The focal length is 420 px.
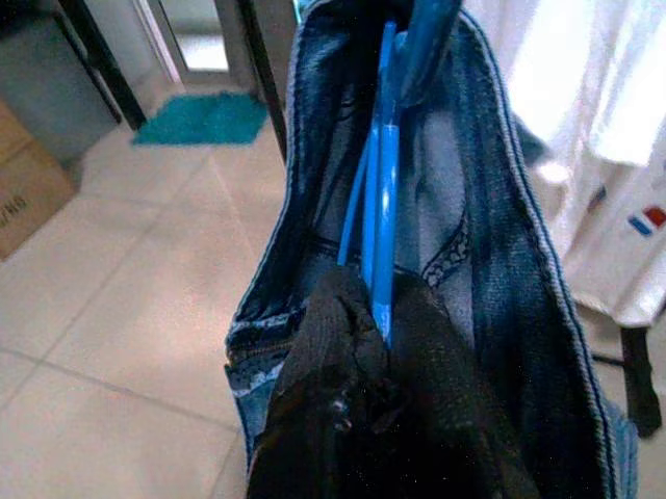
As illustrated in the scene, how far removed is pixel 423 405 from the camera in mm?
60

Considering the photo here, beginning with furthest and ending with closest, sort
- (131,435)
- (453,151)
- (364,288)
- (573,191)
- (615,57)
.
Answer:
(131,435) > (573,191) > (615,57) > (453,151) > (364,288)

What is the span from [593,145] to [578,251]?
0.335m

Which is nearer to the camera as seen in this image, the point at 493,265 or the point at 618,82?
the point at 493,265

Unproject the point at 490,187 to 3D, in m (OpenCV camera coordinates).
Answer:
(0.040, -0.014, 0.104)

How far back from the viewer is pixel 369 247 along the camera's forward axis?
0.281 ft

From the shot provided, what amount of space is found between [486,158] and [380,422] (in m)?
0.071

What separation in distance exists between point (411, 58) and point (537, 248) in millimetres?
49

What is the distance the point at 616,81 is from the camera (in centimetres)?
35.3

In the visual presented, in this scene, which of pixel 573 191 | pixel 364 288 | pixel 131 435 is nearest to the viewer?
pixel 364 288

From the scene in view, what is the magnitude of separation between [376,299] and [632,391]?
0.860 meters

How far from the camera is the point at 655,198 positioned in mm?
511

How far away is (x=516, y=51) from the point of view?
37.9 cm

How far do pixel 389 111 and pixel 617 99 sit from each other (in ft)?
1.187

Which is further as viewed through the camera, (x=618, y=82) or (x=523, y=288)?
(x=618, y=82)

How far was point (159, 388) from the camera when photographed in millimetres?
894

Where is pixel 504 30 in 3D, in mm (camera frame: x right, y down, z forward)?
(160, -197, 385)

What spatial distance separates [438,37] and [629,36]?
36.2 cm

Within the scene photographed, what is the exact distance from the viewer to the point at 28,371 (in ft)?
3.234

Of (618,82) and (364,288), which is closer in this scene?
(364,288)

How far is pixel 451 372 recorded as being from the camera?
0.062 m

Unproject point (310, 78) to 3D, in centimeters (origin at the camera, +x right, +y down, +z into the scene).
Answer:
(-0.6, -5.0, 12.6)

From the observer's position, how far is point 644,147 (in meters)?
0.372
